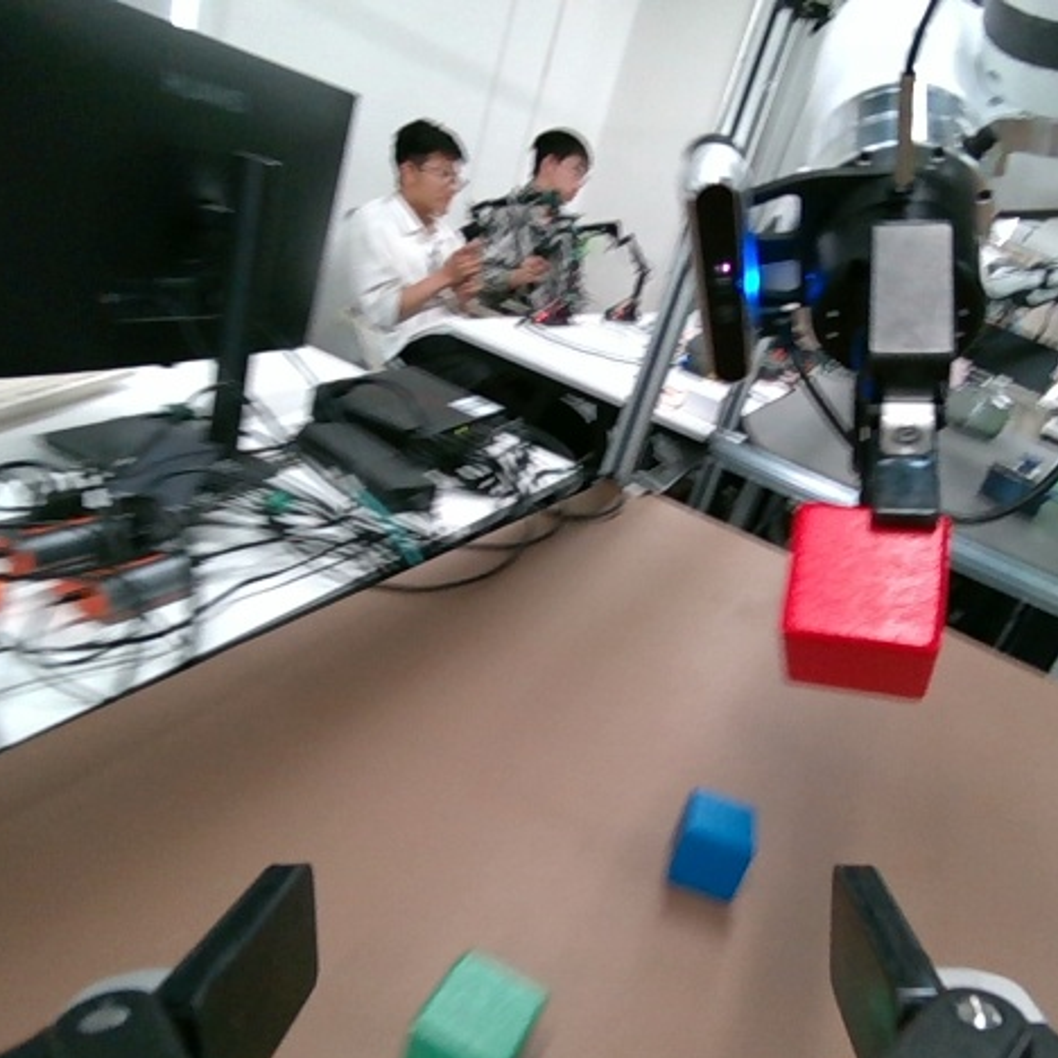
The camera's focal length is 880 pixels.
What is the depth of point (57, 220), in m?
0.728
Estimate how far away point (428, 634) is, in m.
0.799
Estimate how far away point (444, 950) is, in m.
0.501
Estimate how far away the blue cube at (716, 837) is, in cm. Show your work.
Physical size: about 7.0 cm
Opposite edges: (697, 894), (730, 798)
Apparent size = sqrt((730 - 697)^2 + (894 - 798)^2) = 102 px
Depth = focal length * physical size / apparent size = 880 * 7.0 / 102 = 60.4 cm
